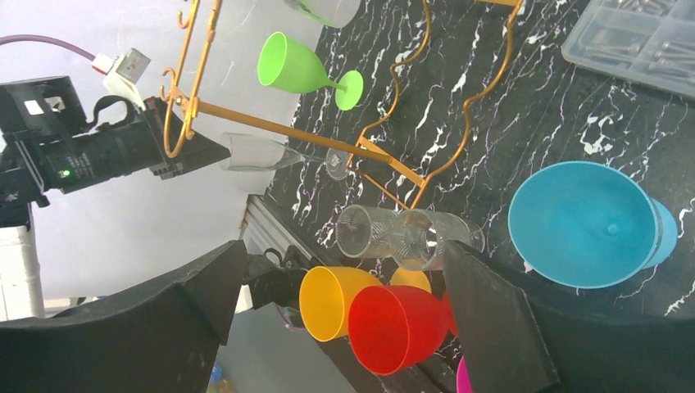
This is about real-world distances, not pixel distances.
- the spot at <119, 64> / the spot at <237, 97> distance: 37.5 cm.
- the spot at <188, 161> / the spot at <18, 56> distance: 35.7 cm.
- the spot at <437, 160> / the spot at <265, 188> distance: 53.5 cm.
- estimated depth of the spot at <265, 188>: 91.9 cm.
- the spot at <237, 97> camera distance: 77.1 cm.
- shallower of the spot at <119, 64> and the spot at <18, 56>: The spot at <119, 64>.
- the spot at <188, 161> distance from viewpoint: 46.3 cm.
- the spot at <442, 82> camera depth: 51.1 cm.
